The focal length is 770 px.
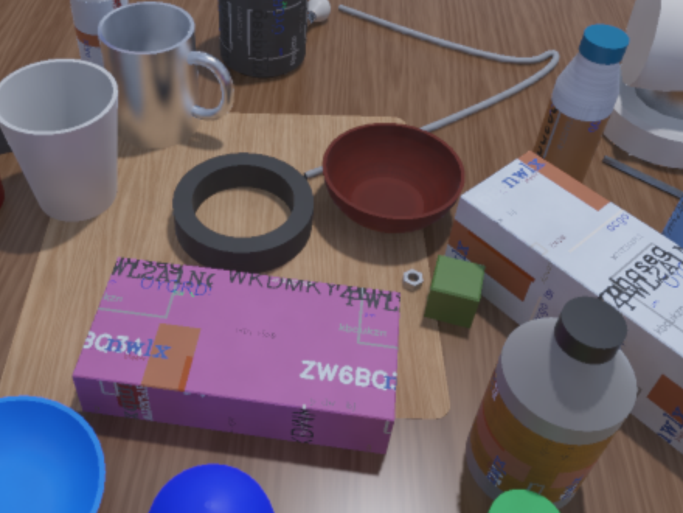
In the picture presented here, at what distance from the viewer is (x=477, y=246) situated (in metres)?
0.533

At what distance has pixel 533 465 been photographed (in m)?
0.415

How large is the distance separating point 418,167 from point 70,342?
11.65 inches

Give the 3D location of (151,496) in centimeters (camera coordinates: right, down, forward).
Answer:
(-10.8, 13.6, 43.9)

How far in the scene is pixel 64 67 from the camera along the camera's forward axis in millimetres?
547

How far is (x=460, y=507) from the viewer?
0.453 m

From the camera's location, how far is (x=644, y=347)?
1.530 ft

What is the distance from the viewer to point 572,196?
0.528 m

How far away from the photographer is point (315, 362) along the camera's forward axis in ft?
1.506

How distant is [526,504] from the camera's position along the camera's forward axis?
0.401 m

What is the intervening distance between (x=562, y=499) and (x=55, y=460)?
0.942 feet

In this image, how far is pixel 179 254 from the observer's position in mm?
558

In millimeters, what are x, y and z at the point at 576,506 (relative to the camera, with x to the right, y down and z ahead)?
(133, 141, 460)

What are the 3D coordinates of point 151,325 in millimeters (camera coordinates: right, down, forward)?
(-116, 42, 466)
